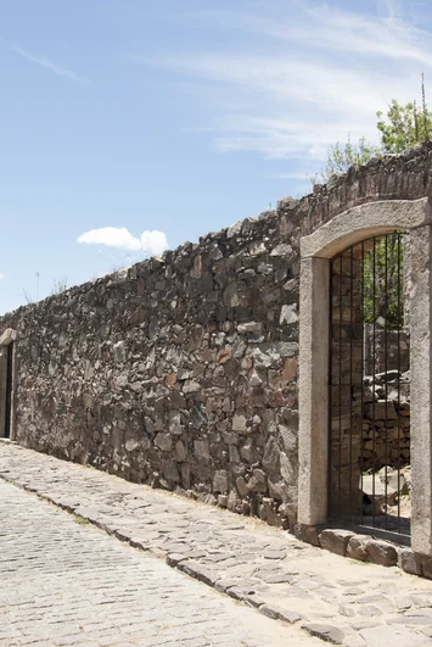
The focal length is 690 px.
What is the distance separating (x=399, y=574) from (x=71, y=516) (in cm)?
342

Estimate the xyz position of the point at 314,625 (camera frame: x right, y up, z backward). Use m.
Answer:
(0.51, -1.57, -3.57)

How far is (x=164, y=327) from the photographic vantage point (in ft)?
26.2

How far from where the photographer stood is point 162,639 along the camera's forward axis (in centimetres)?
345

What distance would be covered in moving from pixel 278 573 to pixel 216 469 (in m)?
2.34

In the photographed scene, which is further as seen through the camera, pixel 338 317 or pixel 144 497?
pixel 144 497

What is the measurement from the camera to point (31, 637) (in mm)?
3485

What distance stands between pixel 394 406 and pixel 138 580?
3819 mm

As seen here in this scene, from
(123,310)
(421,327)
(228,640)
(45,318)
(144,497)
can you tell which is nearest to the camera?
(228,640)

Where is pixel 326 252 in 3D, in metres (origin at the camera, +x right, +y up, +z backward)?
(0.88, 0.56, -5.53)

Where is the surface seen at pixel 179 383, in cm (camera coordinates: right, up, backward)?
(-40, -66, -763)

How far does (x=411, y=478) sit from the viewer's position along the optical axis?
14.7ft

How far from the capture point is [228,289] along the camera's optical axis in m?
6.77

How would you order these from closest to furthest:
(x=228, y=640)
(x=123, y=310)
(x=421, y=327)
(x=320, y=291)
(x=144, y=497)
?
(x=228, y=640), (x=421, y=327), (x=320, y=291), (x=144, y=497), (x=123, y=310)

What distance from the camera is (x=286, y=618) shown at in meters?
3.71

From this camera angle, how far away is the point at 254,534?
568 centimetres

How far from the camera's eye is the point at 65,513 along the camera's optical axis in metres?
6.81

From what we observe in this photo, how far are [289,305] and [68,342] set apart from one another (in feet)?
19.4

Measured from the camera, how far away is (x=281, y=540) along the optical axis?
549cm

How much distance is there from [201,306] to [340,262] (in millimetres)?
1991

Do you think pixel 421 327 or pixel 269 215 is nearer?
pixel 421 327

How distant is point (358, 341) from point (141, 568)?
2.52 metres

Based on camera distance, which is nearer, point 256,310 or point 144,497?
point 256,310
